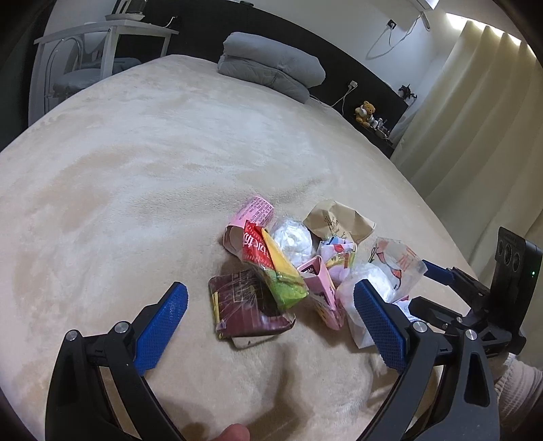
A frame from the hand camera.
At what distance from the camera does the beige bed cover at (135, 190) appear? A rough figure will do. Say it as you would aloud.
eighteen centimetres
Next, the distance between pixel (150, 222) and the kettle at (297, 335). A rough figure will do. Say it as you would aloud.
not in frame
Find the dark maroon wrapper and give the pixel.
(247, 305)
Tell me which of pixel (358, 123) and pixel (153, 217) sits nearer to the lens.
pixel (153, 217)
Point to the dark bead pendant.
not in this picture
